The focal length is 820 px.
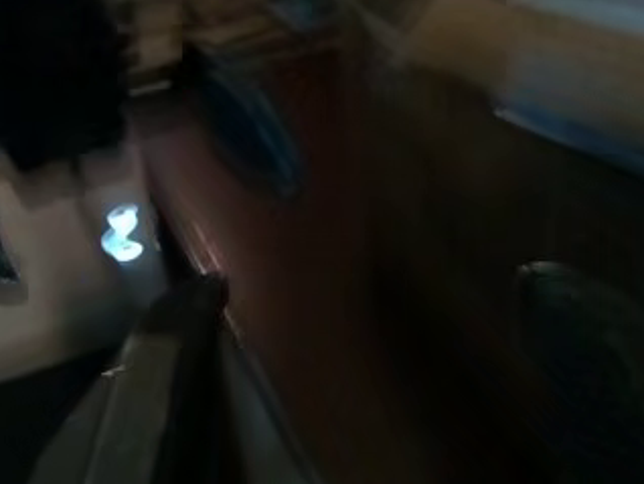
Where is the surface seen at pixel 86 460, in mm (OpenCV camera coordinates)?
(-21, 19, 74)

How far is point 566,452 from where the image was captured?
0.090 meters

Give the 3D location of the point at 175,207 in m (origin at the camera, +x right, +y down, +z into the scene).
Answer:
(-0.108, -0.026, 0.597)

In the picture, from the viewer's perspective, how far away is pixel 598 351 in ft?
0.287

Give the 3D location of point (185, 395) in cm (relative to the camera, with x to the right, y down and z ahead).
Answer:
(-1.3, 1.5, 8.1)

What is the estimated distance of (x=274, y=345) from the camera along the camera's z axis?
0.458m

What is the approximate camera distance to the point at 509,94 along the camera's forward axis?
28.3 centimetres

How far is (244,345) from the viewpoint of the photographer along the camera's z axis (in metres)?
0.460

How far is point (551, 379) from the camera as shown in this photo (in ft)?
0.307

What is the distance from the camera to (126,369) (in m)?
0.084

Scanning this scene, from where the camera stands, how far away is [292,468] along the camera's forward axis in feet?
1.246

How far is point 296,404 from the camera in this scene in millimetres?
416
